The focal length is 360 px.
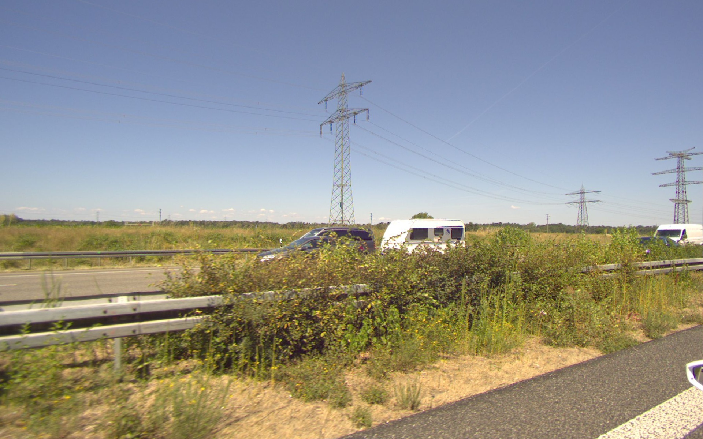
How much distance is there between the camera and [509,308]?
513 centimetres

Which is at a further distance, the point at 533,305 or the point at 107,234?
the point at 107,234

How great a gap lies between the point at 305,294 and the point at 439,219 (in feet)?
61.9

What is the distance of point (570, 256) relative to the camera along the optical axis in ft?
23.5

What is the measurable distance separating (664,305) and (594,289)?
1308 millimetres

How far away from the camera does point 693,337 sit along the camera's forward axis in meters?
5.02

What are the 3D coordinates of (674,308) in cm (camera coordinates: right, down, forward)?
(594, 154, 670)

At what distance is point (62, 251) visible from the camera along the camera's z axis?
56.4 feet

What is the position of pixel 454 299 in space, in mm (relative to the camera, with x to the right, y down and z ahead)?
(1445, 1074, 5197)

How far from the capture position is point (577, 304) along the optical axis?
526 centimetres

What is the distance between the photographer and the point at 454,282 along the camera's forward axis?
521cm

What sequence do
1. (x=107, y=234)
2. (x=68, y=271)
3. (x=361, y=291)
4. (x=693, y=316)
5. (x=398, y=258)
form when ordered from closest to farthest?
(x=361, y=291), (x=398, y=258), (x=693, y=316), (x=68, y=271), (x=107, y=234)

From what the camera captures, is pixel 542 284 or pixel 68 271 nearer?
pixel 542 284

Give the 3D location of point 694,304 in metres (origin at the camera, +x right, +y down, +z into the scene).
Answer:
(6.62, 1.55, 7.01)

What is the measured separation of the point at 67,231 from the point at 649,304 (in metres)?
26.5

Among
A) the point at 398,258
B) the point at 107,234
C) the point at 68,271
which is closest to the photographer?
the point at 398,258

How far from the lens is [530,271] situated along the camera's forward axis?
6.15m

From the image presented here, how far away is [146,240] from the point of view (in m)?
21.1

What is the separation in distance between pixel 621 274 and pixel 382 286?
650 centimetres

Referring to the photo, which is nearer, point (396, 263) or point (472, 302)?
point (396, 263)

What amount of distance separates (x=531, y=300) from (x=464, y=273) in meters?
1.41

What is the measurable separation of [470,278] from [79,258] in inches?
849

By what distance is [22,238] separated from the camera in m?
19.5
